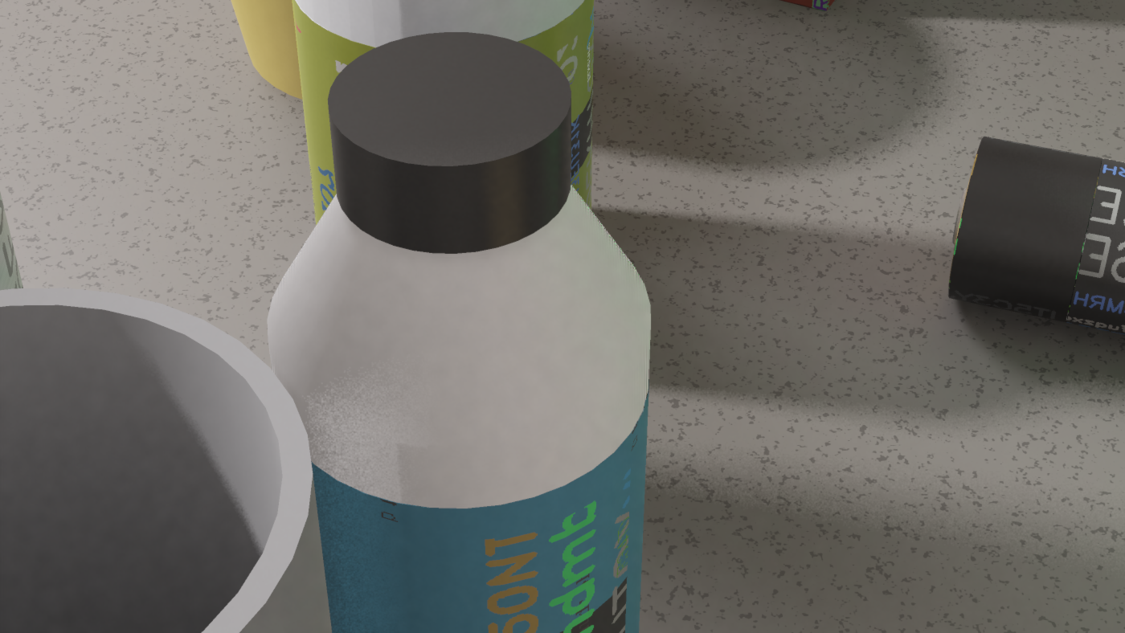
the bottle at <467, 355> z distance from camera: 0.229 m.
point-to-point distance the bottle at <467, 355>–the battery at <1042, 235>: 0.161 m.
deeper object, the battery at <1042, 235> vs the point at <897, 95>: The point at <897, 95>.
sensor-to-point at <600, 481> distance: 0.246 m.
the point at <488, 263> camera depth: 0.227 m.
